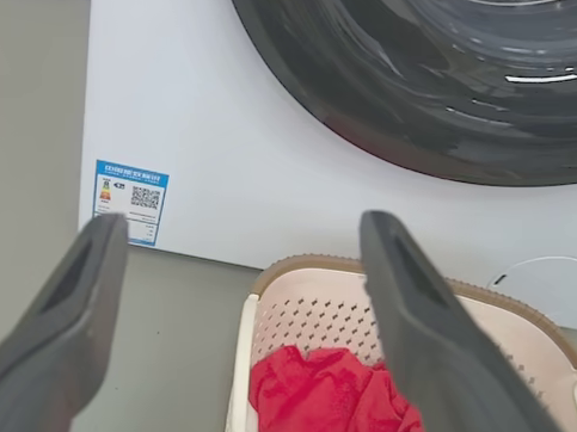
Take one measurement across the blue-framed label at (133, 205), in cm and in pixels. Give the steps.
Actual span: about 6.6 cm
Endpoints: (94, 197), (163, 211)
Span in pixels = sqrt((163 - 94)^2 + (211 - 197)^2) = 70 px
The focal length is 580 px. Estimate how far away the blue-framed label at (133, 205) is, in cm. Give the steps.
Distance = focal length * actual span / span in pixels = 580 * 6.6 / 70 = 54.7 cm
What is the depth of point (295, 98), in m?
0.438
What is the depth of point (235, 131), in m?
0.482
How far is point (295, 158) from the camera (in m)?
0.496
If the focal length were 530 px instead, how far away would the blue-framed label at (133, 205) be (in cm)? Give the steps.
Distance = focal length * actual span / span in pixels = 530 * 6.6 / 70 = 50.0 cm
